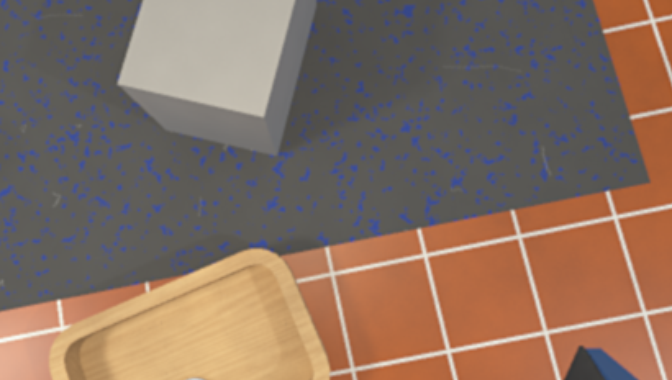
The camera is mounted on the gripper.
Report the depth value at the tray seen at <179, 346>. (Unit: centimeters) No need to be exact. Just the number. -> 26
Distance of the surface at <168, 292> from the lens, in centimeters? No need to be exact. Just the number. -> 25
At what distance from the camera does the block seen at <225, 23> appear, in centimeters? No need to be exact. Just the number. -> 22
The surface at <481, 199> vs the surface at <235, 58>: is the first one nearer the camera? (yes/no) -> no
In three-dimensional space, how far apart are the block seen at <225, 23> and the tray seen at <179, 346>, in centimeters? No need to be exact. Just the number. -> 16
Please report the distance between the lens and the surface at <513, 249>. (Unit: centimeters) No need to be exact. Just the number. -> 28
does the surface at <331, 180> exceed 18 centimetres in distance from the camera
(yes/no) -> yes
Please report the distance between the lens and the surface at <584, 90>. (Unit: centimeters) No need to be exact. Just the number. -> 30
